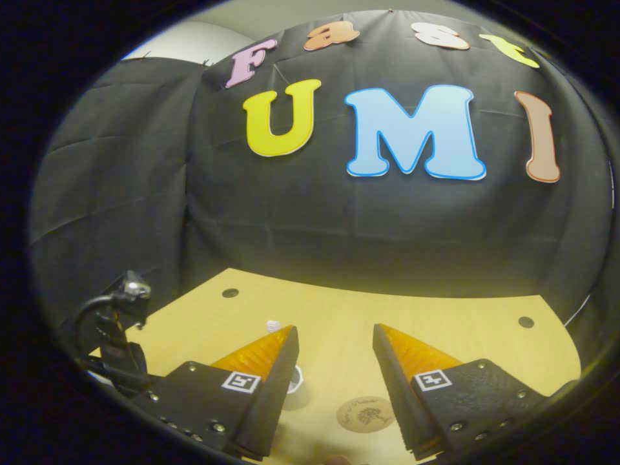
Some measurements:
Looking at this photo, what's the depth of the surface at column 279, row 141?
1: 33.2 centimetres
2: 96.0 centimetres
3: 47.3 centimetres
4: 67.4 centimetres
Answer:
4: 67.4 centimetres
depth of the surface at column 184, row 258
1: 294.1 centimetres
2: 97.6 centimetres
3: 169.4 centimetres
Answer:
2: 97.6 centimetres
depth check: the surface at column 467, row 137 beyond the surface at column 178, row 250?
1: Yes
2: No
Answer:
2: No
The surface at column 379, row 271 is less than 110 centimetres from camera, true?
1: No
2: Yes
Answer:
2: Yes
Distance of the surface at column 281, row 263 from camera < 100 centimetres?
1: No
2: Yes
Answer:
2: Yes
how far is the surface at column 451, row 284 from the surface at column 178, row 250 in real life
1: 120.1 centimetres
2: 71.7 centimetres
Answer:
1: 120.1 centimetres
